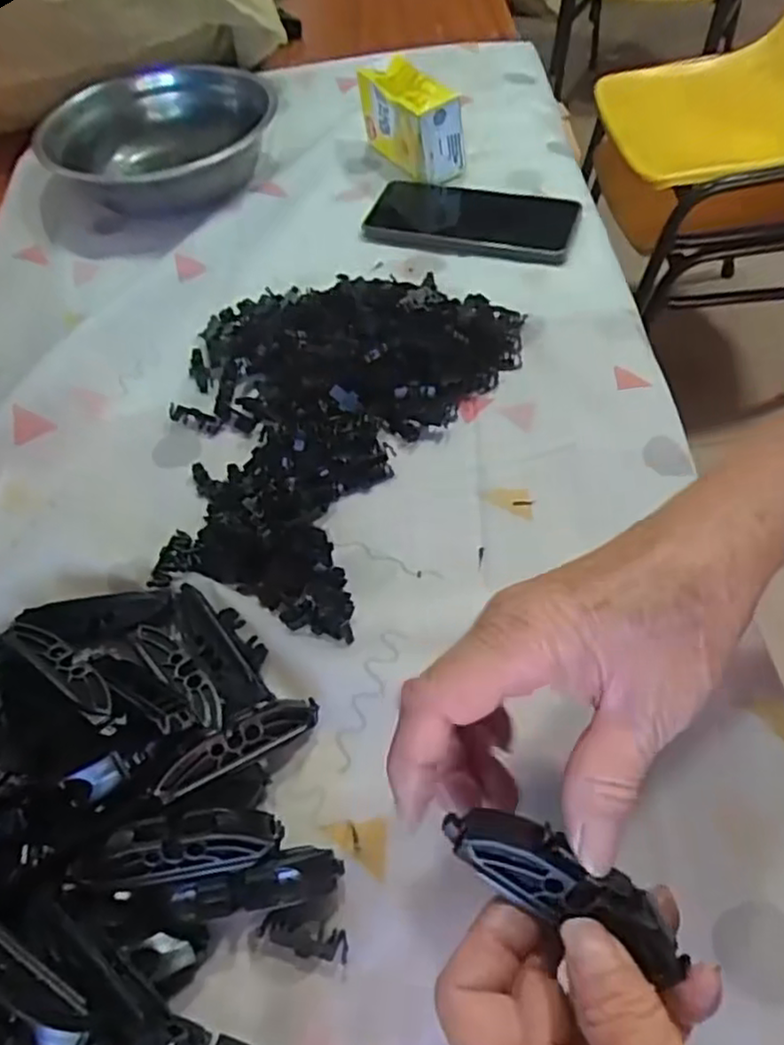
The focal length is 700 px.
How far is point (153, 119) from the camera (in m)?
0.621
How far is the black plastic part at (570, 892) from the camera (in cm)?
21.8
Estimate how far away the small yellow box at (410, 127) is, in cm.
61.3
